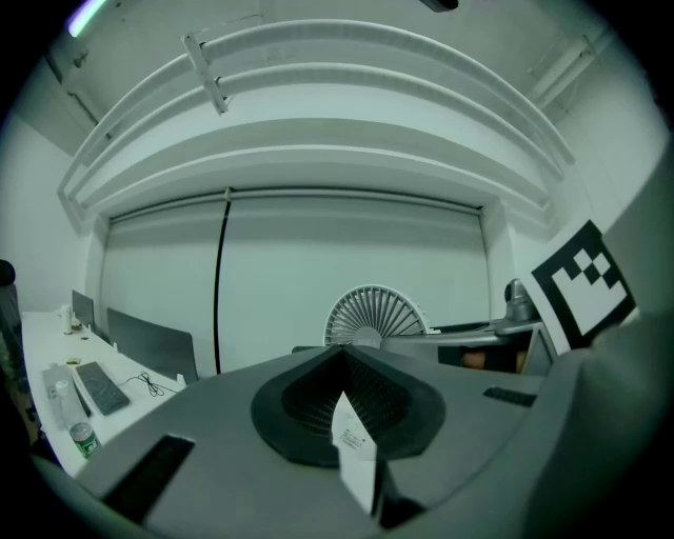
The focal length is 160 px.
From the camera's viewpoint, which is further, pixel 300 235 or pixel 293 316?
pixel 300 235

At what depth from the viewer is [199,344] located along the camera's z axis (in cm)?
69.8

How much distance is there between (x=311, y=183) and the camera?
0.842 m

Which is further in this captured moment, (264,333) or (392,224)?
(392,224)

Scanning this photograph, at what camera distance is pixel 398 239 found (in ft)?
2.810

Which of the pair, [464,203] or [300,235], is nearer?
[300,235]

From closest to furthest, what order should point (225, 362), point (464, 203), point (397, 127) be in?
1. point (397, 127)
2. point (225, 362)
3. point (464, 203)

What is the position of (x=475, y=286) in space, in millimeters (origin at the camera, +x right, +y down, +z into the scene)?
(896, 123, 846)

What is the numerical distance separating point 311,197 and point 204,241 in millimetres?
700

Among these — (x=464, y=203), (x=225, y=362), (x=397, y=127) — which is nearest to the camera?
(x=397, y=127)

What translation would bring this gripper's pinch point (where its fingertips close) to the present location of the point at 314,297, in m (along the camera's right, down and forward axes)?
(-0.128, 0.094, 0.671)

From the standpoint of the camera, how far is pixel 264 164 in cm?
66.6

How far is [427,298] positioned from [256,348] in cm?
96.0

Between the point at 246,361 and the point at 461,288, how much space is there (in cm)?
131.1

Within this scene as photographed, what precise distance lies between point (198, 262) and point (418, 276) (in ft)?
4.213

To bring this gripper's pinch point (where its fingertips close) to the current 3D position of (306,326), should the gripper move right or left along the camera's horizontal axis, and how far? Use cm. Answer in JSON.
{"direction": "left", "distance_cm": 16.4}

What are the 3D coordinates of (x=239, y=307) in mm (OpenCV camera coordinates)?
(-522, 212, 749)

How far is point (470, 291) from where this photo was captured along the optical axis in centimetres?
83.9

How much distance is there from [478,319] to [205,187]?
1.945 meters

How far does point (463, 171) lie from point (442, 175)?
258 mm

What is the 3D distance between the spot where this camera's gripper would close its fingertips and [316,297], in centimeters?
68.8

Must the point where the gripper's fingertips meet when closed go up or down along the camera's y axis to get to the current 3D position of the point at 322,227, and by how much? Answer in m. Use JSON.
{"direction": "up", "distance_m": 0.271}

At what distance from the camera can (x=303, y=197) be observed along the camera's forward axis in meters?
0.863

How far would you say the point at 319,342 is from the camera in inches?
29.33

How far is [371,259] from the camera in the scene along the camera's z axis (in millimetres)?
828

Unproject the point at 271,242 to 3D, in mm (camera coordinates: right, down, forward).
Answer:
(-361, -137, 811)

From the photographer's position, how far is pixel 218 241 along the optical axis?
31.31 inches
